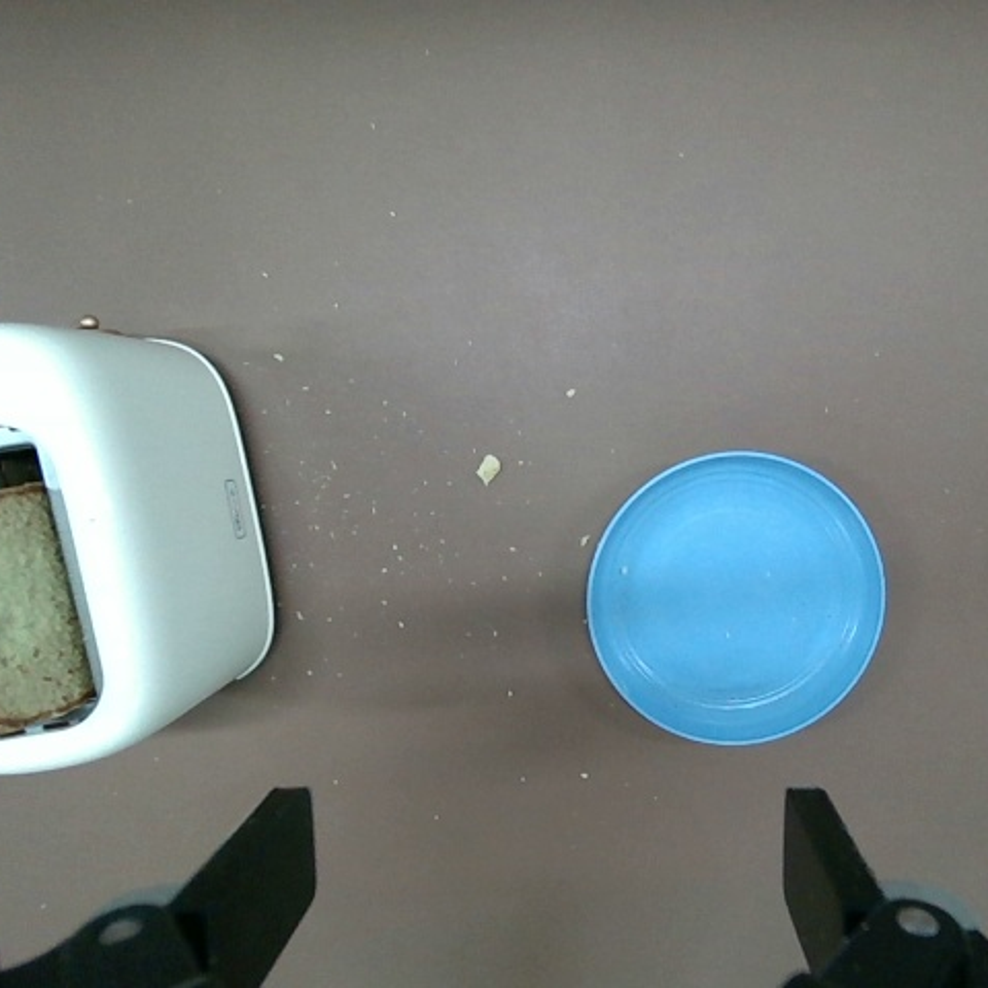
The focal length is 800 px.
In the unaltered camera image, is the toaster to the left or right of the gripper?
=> left
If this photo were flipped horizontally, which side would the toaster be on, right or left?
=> right
